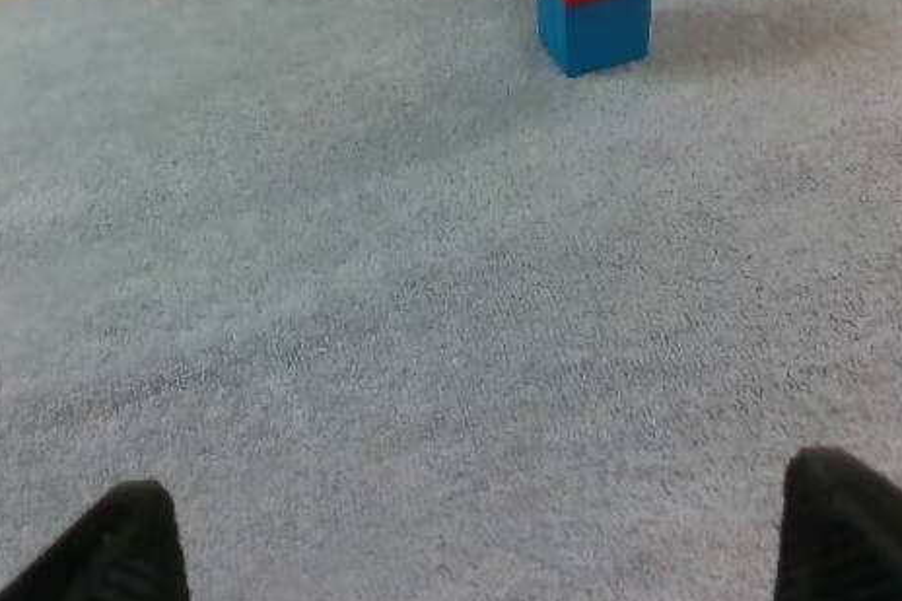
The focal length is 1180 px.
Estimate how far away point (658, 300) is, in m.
0.43
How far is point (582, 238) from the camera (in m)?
0.46
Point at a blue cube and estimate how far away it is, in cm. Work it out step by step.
Location: (607, 32)
Opposite edges: (539, 25), (650, 25)
Apparent size = 650 - 539 = 111 px
Actual size ≈ 5.1 cm
Distance = focal length × actual size / apparent size = 1180 × 5.1 / 111 = 54.2 cm
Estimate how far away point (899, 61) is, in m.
0.52
